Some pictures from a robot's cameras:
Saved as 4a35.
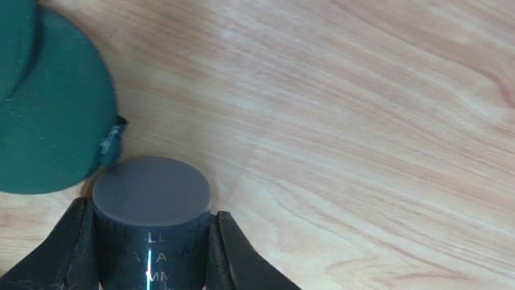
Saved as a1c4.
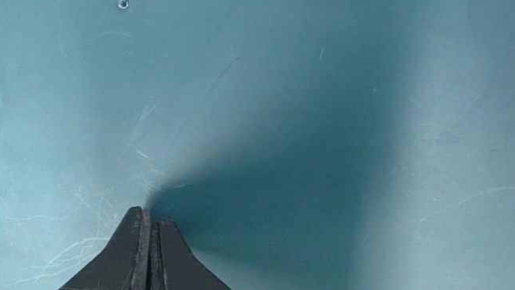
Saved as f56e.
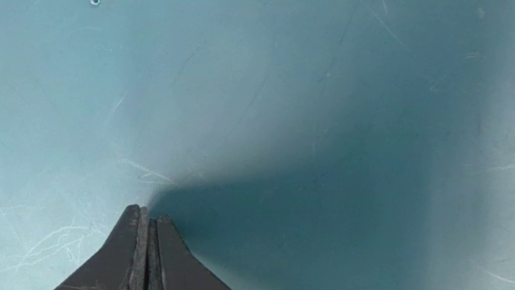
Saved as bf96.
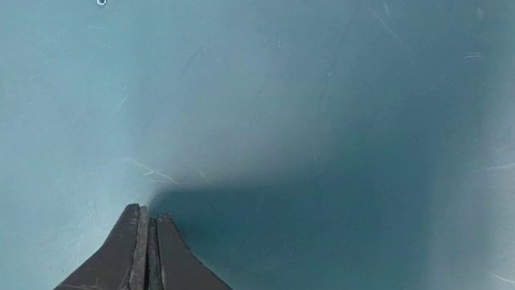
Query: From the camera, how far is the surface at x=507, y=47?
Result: Estimated at 13.3cm.
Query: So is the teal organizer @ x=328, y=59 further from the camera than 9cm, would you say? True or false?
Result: True.
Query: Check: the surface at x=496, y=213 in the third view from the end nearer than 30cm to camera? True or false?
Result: True.
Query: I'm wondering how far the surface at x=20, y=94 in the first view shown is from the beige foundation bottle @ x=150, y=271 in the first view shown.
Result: I'd say 5.2cm.
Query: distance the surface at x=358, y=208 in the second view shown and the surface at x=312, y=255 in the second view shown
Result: Estimated: 1.9cm.
